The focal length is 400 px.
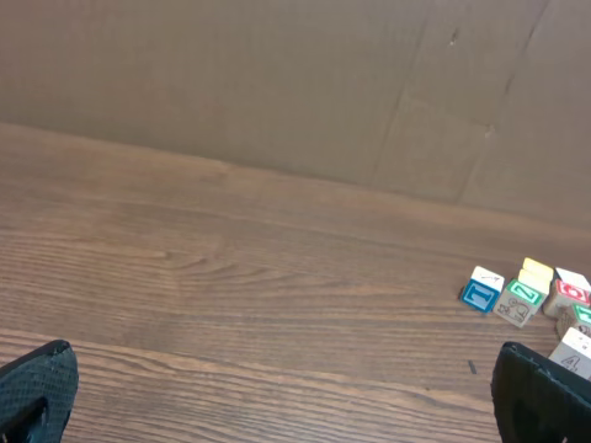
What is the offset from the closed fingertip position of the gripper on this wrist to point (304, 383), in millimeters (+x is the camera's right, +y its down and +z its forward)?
(11, 84, 195)

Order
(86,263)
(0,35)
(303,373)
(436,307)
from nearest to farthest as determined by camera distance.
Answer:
1. (303,373)
2. (86,263)
3. (436,307)
4. (0,35)

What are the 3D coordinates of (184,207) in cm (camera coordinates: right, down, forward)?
(-13.2, -1.7, 46.9)

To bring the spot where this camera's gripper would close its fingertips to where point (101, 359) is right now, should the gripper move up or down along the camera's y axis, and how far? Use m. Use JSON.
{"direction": "down", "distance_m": 0.062}

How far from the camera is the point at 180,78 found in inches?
22.11

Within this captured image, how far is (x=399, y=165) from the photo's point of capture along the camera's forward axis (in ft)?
2.044

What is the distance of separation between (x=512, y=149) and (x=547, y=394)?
621 mm

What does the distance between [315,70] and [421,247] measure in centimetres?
27.8

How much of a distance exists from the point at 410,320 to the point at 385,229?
16.7 centimetres

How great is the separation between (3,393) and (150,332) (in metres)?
0.249

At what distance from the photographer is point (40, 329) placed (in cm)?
28.1

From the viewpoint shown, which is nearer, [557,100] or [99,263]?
[99,263]

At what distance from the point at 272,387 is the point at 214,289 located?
0.358 feet

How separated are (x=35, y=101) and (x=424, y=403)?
647 millimetres

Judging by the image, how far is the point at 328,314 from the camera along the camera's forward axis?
0.360m

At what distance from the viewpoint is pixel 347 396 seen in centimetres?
28.8

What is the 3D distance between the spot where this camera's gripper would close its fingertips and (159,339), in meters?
0.232

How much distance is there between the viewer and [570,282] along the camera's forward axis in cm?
43.7

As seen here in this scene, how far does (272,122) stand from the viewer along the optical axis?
23.28 inches

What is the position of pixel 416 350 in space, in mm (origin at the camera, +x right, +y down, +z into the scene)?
(103, 110, 344)

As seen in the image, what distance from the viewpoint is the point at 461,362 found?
34.2 centimetres

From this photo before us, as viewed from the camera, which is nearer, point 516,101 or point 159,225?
point 159,225

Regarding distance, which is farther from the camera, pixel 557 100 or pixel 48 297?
pixel 557 100

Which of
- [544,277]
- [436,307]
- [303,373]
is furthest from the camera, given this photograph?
[544,277]

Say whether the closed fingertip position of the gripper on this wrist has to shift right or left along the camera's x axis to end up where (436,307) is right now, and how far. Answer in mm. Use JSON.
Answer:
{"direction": "right", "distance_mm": 144}

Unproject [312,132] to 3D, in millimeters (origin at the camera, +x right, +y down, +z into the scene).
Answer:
(24, -133, 597)

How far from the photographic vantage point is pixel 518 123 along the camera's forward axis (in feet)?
1.940
